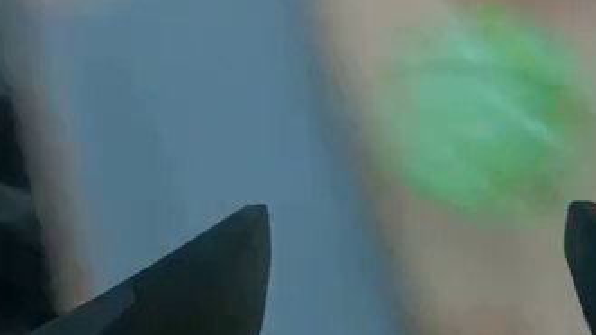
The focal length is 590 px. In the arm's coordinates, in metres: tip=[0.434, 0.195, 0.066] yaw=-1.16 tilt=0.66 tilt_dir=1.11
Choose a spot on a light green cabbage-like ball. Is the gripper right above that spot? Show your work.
Light green cabbage-like ball: pixel (487, 112)
Going straight down, the gripper lands at: (507, 214)
Error right in the image ≈ 0.001 m
Error up in the image ≈ 0.027 m
Image right, in the arm's axes = (cos(yaw), sin(yaw)) = (cos(-1.16), sin(-1.16)) = (0.399, -0.917)
Image up, in the arm's axes = (-sin(yaw), cos(yaw)) = (0.917, 0.399)
Move = error right × image right + error up × image up = 0.001 × (0.399, -0.917) + 0.027 × (0.917, 0.399) = (0.025, 0.010) m
New position = tip + move = (0.434, 0.195) + (0.025, 0.010) = (0.459, 0.205) m
Length of the move = √(0.025² + 0.010²) = 0.027 m
Lined up (within 0.02 m)? 0.027 ≥ 0.02, so no
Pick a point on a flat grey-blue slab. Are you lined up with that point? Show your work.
Flat grey-blue slab: pixel (162, 157)
Going straight down, the gripper lands at: (507, 214)
Error right in the image ≈ -0.119 m
Error up in the image ≈ 0.019 m
Image right, in the arm's axes = (cos(yaw), sin(yaw)) = (cos(-1.16), sin(-1.16)) = (0.399, -0.917)
Image up, in the arm's axes = (-sin(yaw), cos(yaw)) = (0.917, 0.399)
Move = error right × image right + error up × image up = -0.119 × (0.399, -0.917) + 0.019 × (0.917, 0.399) = (-0.030, 0.117) m
New position = tip + move = (0.434, 0.195) + (-0.030, 0.117) = (0.404, 0.312) m
Length of the move = √((-0.030)² + 0.117²) = 0.121 m
Lined up (within 0.02 m)? 0.121 ≥ 0.02, so no
